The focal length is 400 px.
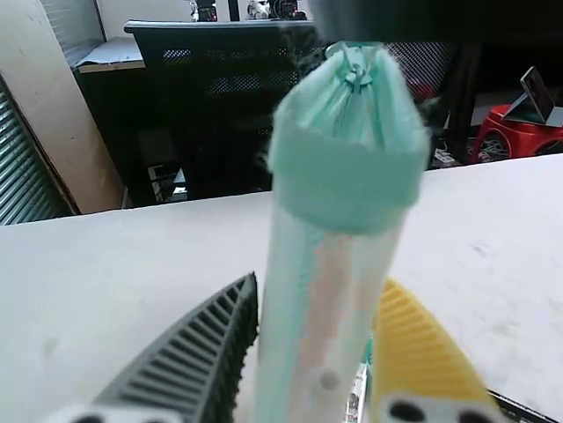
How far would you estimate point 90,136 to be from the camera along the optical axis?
1125 millimetres

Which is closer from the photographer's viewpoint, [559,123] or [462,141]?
[559,123]

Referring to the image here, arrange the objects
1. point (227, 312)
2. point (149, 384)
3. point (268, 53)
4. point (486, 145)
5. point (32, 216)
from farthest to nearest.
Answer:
point (486, 145)
point (32, 216)
point (268, 53)
point (227, 312)
point (149, 384)

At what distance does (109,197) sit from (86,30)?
0.626 metres

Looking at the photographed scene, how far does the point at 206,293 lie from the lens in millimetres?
342

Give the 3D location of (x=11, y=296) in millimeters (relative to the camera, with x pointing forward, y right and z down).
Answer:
(351, -238, 74)

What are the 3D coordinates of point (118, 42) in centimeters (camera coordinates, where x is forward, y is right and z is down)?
(148.8, -61.0, -63.2)

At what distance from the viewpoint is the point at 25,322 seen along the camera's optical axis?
32.4 cm

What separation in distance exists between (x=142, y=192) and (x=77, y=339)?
122.7 centimetres

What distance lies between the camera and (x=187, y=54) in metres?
0.470

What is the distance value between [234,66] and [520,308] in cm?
39.0

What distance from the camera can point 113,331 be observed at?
311 millimetres

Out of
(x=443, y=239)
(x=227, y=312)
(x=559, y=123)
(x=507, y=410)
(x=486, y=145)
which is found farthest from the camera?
(x=486, y=145)

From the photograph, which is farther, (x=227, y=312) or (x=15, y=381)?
(x=15, y=381)

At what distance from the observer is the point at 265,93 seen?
0.518 meters

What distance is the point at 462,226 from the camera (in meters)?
0.405

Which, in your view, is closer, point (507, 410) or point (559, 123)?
point (507, 410)

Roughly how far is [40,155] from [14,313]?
640 mm

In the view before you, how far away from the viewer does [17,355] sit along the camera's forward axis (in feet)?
0.972

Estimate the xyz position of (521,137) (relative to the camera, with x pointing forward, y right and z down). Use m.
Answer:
(1.662, 0.997, -0.311)

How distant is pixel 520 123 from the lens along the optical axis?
165.4cm

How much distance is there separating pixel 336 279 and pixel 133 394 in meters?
0.051

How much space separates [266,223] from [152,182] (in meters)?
1.293
